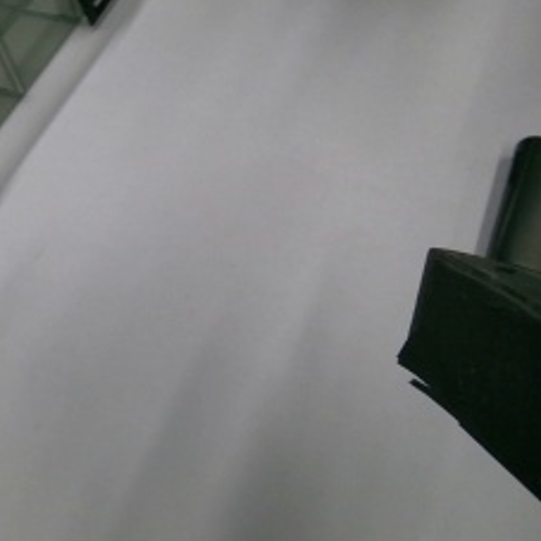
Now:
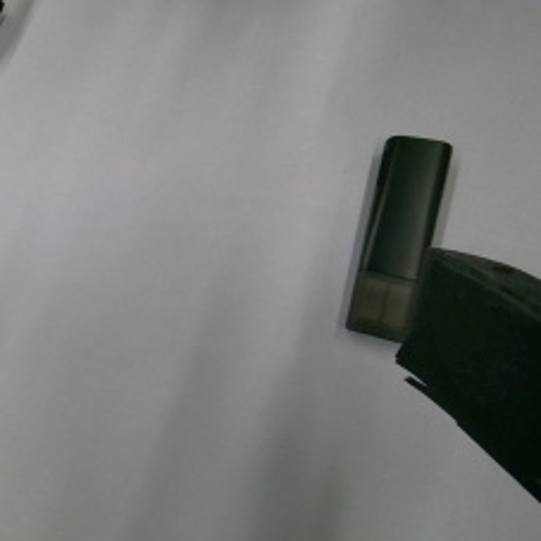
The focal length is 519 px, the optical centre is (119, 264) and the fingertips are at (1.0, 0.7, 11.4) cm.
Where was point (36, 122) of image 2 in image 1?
[148, 95]
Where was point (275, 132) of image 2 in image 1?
[399, 126]
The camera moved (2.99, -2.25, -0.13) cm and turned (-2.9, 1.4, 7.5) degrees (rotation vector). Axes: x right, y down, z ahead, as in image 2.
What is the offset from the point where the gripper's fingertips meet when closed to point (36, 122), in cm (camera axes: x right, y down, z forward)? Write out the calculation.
In image 1: (148, 95)
Lens distortion: small
Corrected for the turn = (148, 95) rotated by (2.9, -1.4, -7.5) degrees = (111, 64)
Disparity in x = 111 - 36 = 75 px
Pixels from centre = 111 - 119 = -8 px
Depth = (focal length * move right - pixels from centre * move ahead) / disparity = (519 * 2.99 - (-8) * (-0.13)) / 75 = (1551.81 - 1.04) / 75 = 1550.77 / 75 = 20.7 cm
Right of the camera = (x - centre x) * depth / focal length = (36 - 119) * 20.7 / 519 = -3.3 cm
Down from the camera = (y - centre y) * depth / focal length = (122 - 264) * 20.7 / 519 = -5.7 cm
From the fingertips = (right, down, depth) - fingertips = (-3.3, -5.7, 20.7) - (1.0, 0.7, 11.4) = (-4.3, -6.4, 9.3) cm
Would the fingertips close on that exact spot? no
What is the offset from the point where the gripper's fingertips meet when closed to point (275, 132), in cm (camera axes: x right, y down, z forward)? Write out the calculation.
In image 1: (399, 126)
Lens distortion: small
Corrected for the turn = (399, 126) rotated by (2.9, -1.4, -7.5) degrees = (365, 64)
Disparity in x = 365 - 275 = 90 px
Pixels from centre = 365 - 119 = 246 px
Depth = (focal length * move right - pixels from centre * move ahead) / disparity = (519 * 2.99 - 246 * (-0.13)) / 90 = (1551.81 - (-31.98)) / 90 = 1583.79 / 90 = 17.6 cm
Right of the camera = (x - centre x) * depth / focal length = (275 - 119) * 17.6 / 519 = 5.3 cm
Down from the camera = (y - centre y) * depth / focal length = (132 - 264) * 17.6 / 519 = -4.5 cm
From the fingertips = (right, down, depth) - fingertips = (5.3, -4.5, 17.6) - (1.0, 0.7, 11.4) = (4.3, -5.2, 6.2) cm
Would the fingertips close on that exact spot? no
